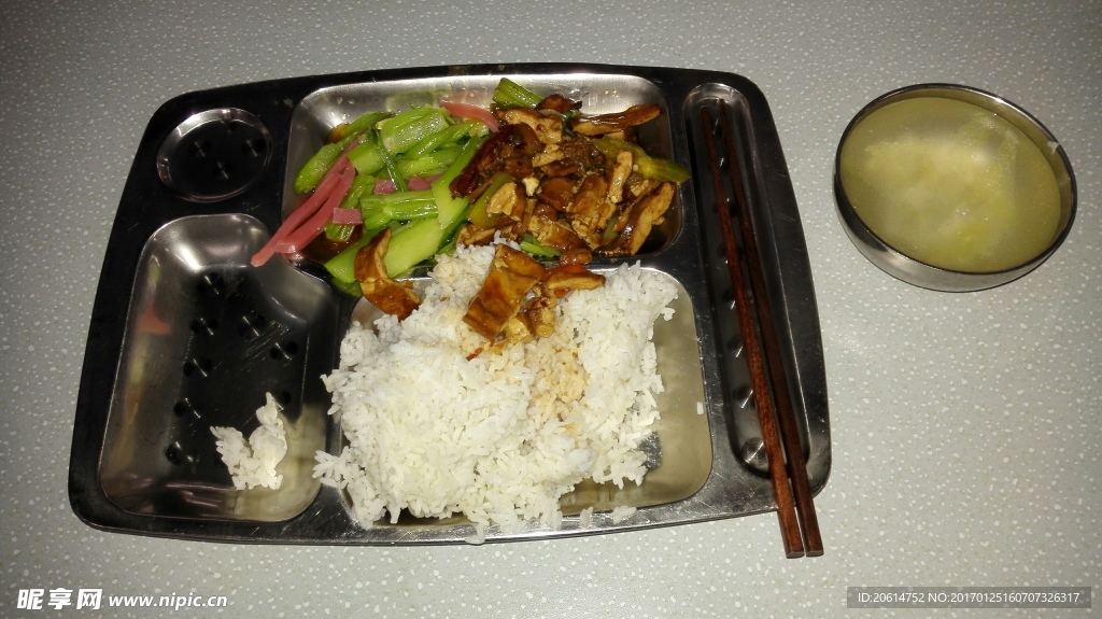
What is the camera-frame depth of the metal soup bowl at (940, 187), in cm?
42.5
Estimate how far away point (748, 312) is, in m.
0.405
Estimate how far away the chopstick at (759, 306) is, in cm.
41.0
